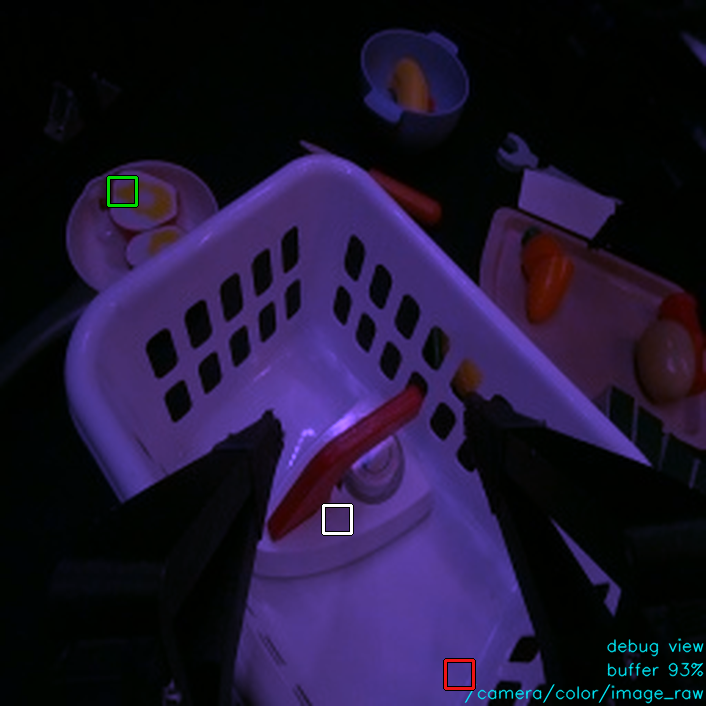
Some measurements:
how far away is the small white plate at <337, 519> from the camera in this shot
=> ~27.0 cm
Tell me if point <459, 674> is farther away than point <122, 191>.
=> no
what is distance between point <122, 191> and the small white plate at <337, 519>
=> ~27.7 cm
